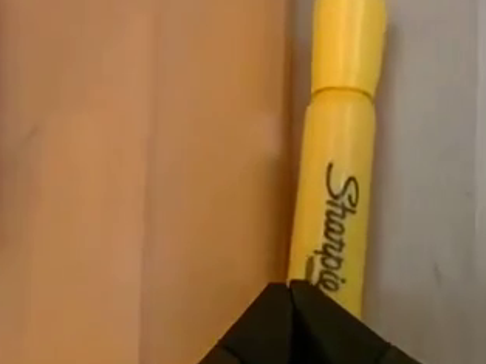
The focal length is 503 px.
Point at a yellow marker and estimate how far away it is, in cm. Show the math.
Pixel: (333, 233)
Endpoints: (304, 142), (371, 148)
Span in the image = sqrt((371 - 304)^2 + (148 - 142)^2) = 67 px
Physical span ≈ 1.6 cm
Distance from the camera = focal length * physical span / span in the image = 503 * 1.6 / 67 = 12.0 cm
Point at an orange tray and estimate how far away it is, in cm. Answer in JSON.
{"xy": [130, 125], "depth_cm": 16.1}
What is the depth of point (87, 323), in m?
0.159
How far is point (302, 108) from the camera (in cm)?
13.6
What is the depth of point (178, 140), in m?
0.152
